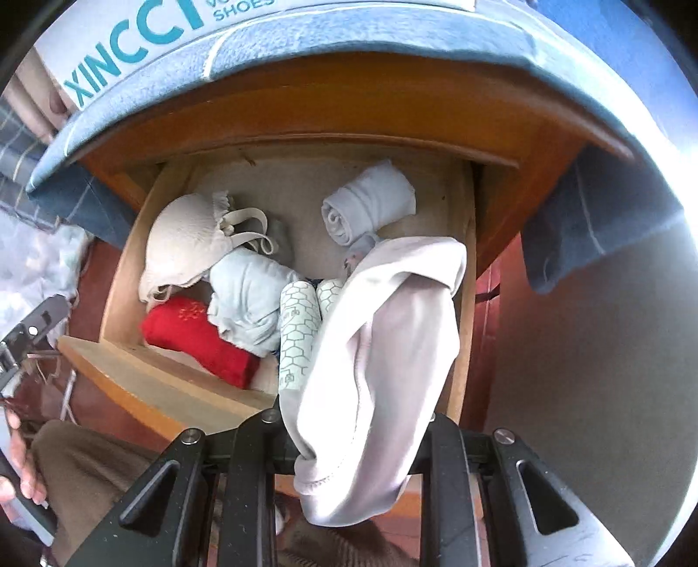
the beige bra @ (183, 244) z-depth:
8.3 in
the red cloth @ (196, 332) z-depth:
8.2 in
the wooden drawer @ (175, 388) z-depth:
6.8 in
the light blue garment @ (249, 297) z-depth:
7.9 in
the rolled grey cloth @ (367, 205) z-depth:
8.9 in
